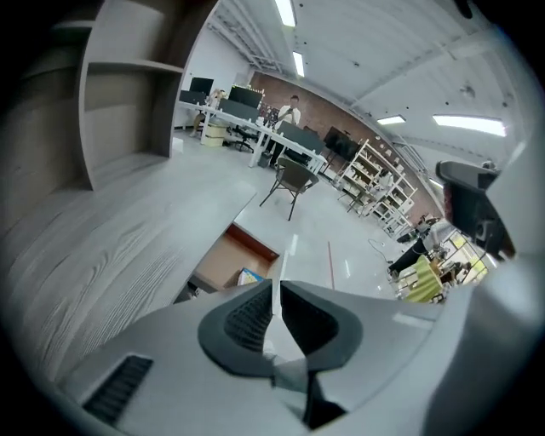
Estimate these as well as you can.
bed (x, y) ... Can't see any bed.
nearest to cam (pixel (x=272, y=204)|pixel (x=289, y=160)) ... pixel (x=289, y=160)
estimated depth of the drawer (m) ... 0.3
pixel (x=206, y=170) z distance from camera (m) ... 0.4
